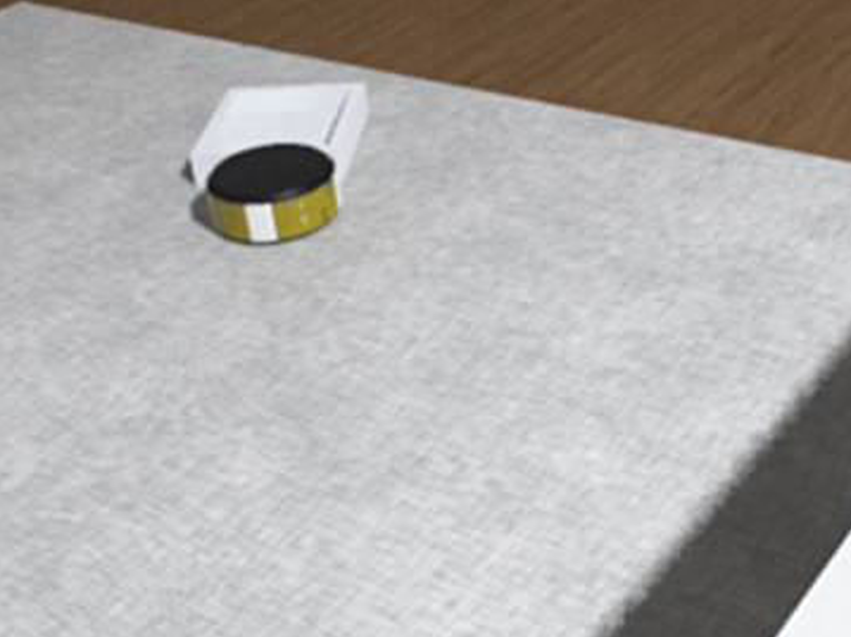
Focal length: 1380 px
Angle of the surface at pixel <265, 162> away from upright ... 90°
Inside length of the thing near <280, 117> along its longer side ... 0.098 m
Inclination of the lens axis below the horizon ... 31°
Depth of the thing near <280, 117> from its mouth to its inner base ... 0.016 m
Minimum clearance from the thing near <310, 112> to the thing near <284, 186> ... 0.006 m
